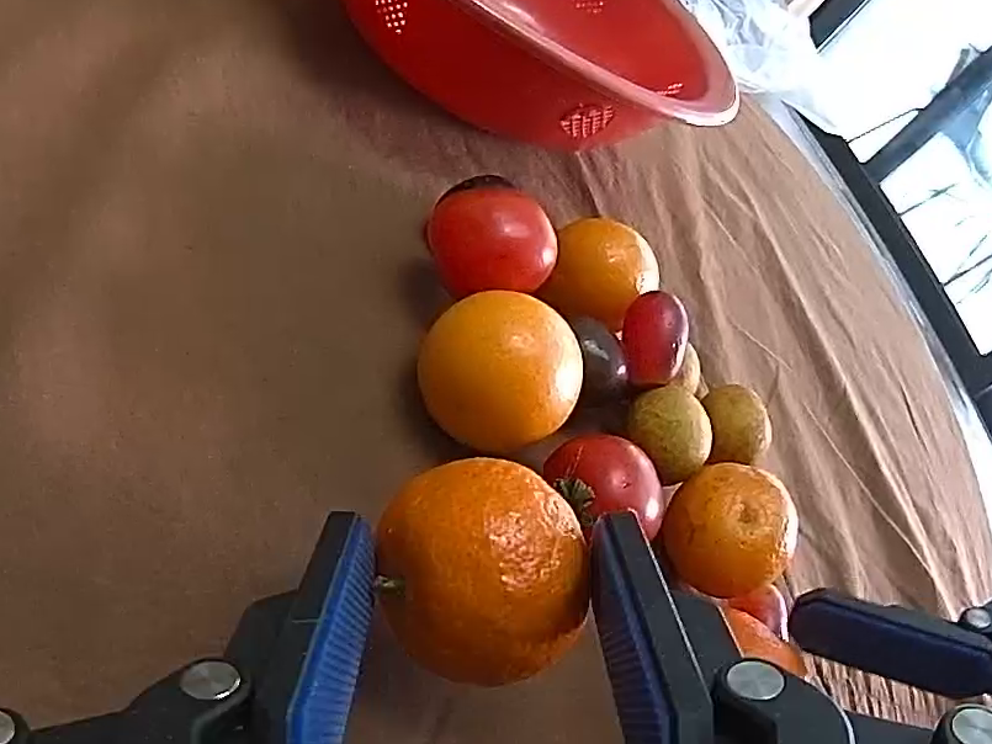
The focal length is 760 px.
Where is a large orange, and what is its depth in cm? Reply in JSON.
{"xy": [479, 556], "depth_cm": 11.2}
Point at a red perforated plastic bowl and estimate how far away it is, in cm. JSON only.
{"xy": [459, 33], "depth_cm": 22.5}
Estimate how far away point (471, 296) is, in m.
0.18
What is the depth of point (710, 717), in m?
0.07
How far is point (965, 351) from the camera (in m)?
2.01
